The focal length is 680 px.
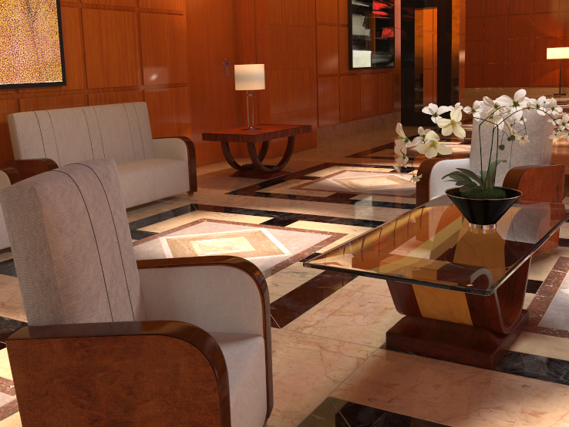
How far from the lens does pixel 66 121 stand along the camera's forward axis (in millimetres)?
5836

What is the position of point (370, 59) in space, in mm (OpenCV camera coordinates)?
(1531, -2740, 12067)

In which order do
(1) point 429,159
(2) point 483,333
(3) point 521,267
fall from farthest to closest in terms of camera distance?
(1) point 429,159 > (3) point 521,267 > (2) point 483,333

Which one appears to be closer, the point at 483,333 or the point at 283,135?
the point at 483,333

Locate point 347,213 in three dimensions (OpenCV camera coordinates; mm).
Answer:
(529, -5, 5781)

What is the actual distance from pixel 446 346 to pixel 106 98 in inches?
187

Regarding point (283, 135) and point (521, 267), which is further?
point (283, 135)

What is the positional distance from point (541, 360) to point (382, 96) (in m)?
10.4

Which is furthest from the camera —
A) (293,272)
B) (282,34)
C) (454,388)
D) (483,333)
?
(282,34)

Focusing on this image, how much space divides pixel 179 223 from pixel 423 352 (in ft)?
9.93

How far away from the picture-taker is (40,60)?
5.85 m

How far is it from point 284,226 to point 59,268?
11.8 ft

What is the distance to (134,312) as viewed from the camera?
2.21 metres

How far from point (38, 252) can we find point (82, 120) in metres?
4.43

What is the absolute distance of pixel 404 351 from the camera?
3022 mm

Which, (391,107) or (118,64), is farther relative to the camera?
(391,107)

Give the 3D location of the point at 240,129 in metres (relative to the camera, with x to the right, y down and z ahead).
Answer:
(-0.51, -0.98, 7.86)

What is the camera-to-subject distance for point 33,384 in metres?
1.79

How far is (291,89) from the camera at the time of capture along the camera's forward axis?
9.53 metres

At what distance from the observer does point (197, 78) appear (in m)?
8.49

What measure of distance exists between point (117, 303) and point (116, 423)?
0.42m

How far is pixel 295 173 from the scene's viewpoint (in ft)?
26.2

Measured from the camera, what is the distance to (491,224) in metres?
3.09
